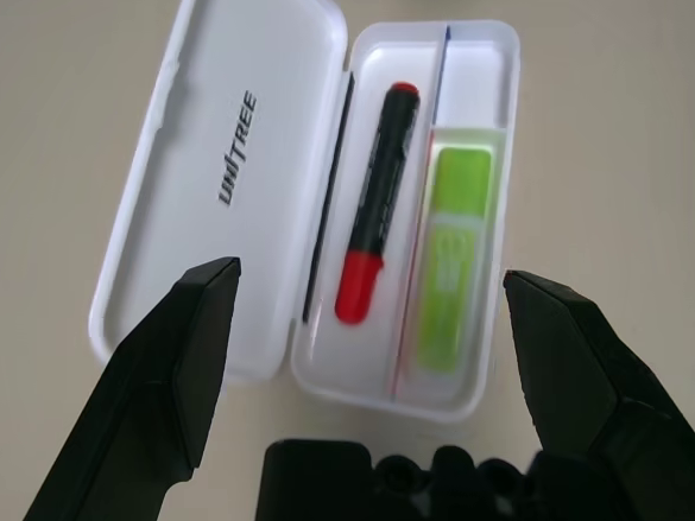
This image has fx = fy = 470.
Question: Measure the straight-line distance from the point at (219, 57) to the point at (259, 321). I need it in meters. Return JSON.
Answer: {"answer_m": 0.113}

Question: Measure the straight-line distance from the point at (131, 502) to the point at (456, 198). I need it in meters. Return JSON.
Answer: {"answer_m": 0.180}

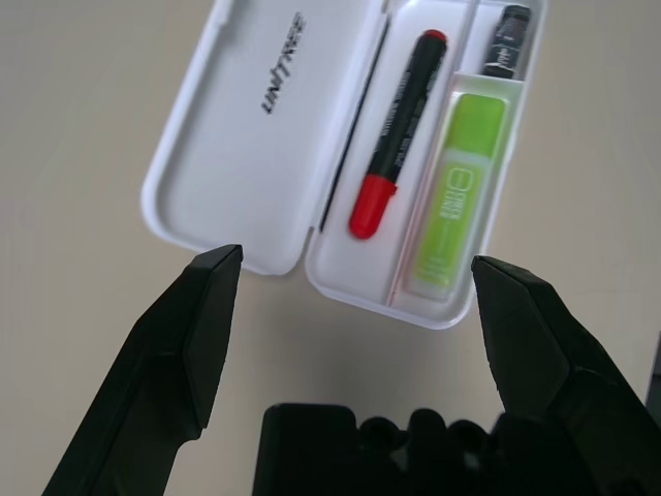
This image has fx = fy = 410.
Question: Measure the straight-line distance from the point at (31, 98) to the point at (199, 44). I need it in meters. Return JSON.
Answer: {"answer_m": 0.211}

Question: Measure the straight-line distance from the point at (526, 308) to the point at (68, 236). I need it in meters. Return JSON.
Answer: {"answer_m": 0.266}

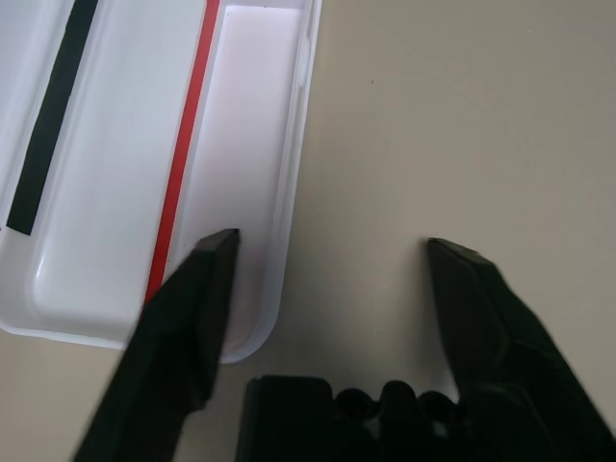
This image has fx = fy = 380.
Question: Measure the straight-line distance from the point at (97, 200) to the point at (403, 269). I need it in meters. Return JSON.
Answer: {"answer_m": 0.102}

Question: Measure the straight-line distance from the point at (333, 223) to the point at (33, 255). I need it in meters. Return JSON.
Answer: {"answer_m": 0.097}

